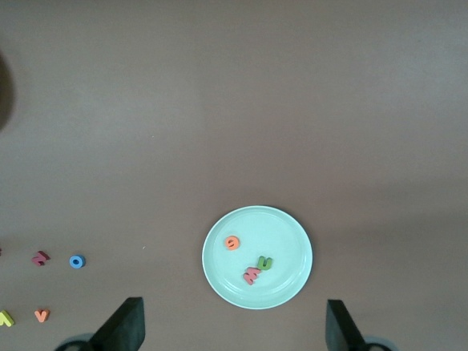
Does the green plate at <220, 276> appear on the right-hand side relative to the gripper? no
How far forward is the green plate at <220, 276>, measured from the fingertips along where the gripper points? Roughly is fine. 40 cm
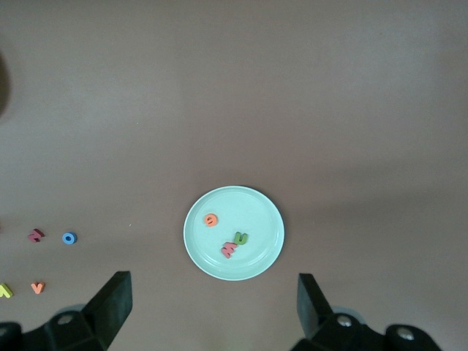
Does the green plate at <255, 212> appear on the right-hand side relative to the gripper? yes
How far forward is the green plate at <255, 212>, measured from the fingertips along where the gripper points? Roughly is fine. 40 cm
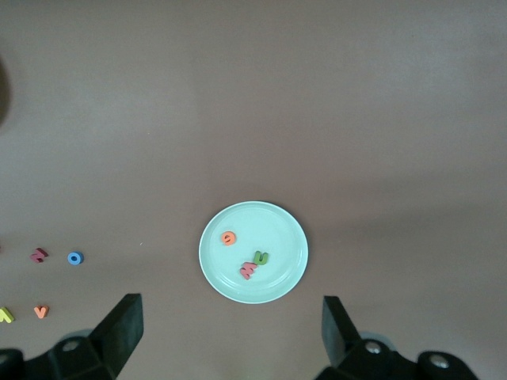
Does the green plate at <276, 229> appear on the right-hand side relative to the gripper? yes
How far forward is the green plate at <276, 229>, measured from the fingertips along where the gripper points? Roughly is fine. 40 cm
